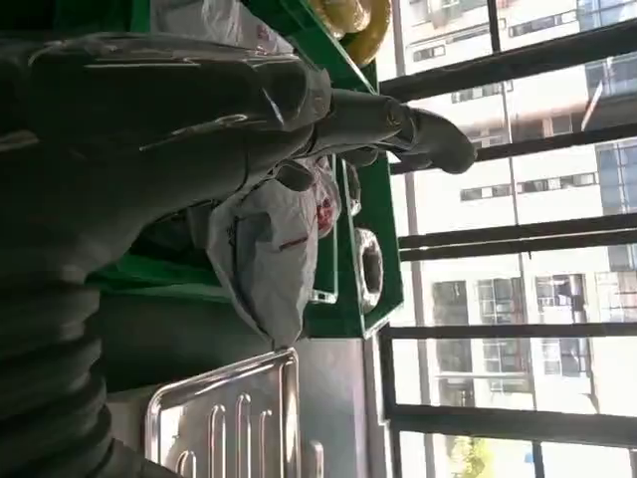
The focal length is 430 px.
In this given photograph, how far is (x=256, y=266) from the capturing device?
30.6cm

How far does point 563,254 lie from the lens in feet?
7.024

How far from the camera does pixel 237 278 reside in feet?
1.020

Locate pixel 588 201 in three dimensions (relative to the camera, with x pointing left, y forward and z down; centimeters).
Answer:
(-140.9, 212.4, -19.5)

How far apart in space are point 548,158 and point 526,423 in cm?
140.7

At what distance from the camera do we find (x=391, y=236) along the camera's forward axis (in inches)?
33.54

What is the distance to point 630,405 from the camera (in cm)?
185.3

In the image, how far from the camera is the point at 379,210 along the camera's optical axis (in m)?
0.859

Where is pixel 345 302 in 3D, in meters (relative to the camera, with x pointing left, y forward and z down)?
(-0.042, 0.637, 0.095)

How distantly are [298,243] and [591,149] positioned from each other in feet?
7.891

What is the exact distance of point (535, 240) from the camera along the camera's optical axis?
7.255ft

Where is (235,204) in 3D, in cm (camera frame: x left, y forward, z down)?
(5.6, 29.3, -2.3)

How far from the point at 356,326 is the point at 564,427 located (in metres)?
1.898

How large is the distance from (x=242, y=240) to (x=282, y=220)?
32 mm

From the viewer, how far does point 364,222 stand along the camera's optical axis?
85.8 centimetres

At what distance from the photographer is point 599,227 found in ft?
6.749
